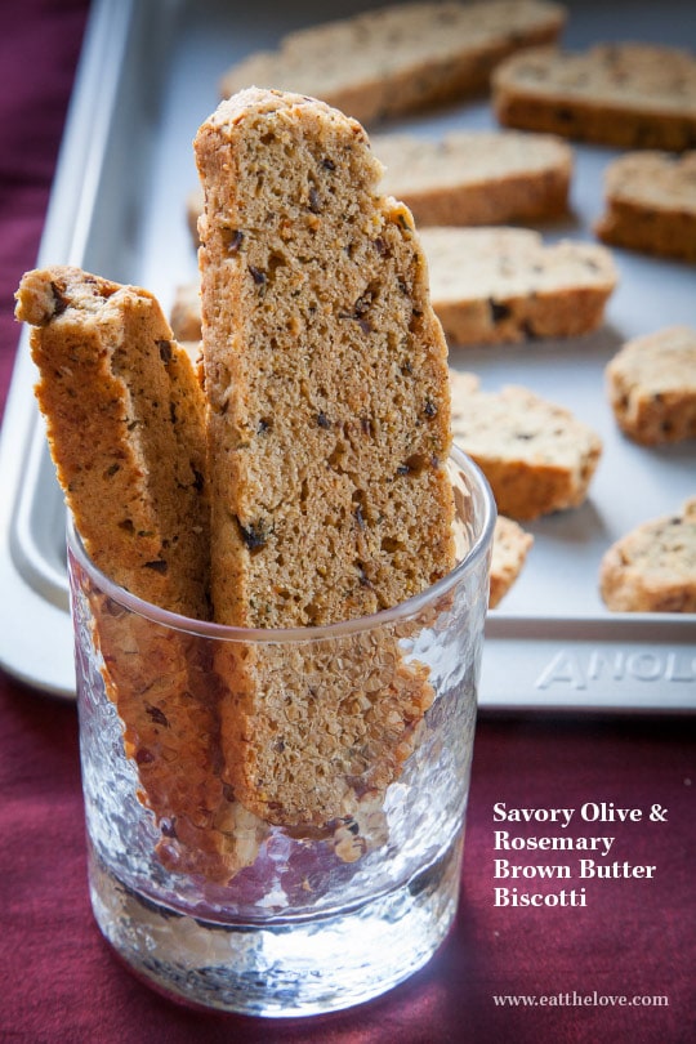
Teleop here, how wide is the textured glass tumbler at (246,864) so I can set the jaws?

approx. 8.6 cm

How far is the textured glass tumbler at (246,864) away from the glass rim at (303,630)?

approx. 5.6 cm

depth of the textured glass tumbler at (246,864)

approx. 39.7 cm

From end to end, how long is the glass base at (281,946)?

approx. 6.7 cm

